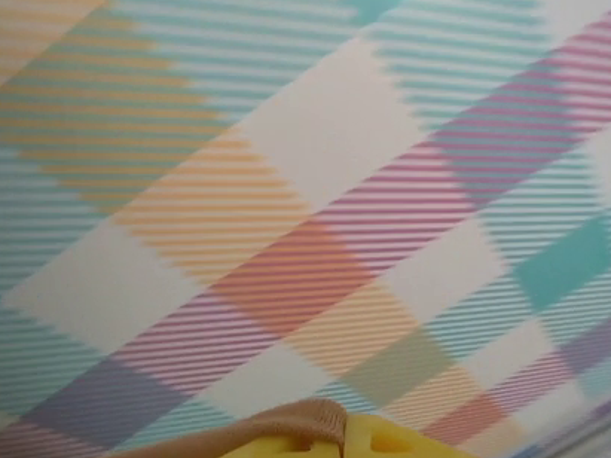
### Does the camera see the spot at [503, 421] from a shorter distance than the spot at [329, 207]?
No

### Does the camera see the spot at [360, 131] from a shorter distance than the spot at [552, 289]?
Yes

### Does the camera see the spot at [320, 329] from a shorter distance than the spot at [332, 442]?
No

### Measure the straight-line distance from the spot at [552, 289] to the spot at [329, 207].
254 millimeters

